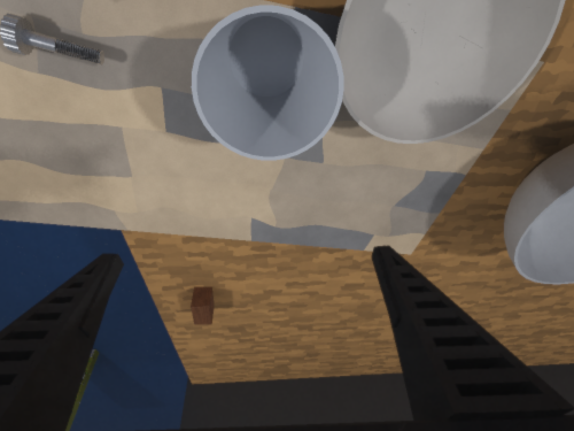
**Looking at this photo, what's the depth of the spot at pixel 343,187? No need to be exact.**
13 inches

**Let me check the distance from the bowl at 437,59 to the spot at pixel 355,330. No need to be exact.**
18 inches

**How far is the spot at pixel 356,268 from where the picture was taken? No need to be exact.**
17 inches

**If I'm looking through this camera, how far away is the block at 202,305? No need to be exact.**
17 inches

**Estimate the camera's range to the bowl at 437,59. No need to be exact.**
10 inches

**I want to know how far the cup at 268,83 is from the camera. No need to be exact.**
10 inches

